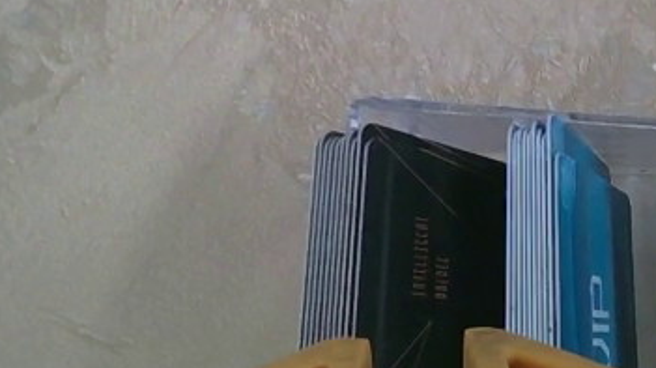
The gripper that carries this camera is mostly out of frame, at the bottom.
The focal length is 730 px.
Input: Report the depth value at the black card located at (432, 249).
A. 6.9 cm
B. 13.3 cm
Output: B. 13.3 cm
Input: how much left or right till im lined up with the black card located at (432, 249)
Answer in cm.
Output: 0.4 cm right.
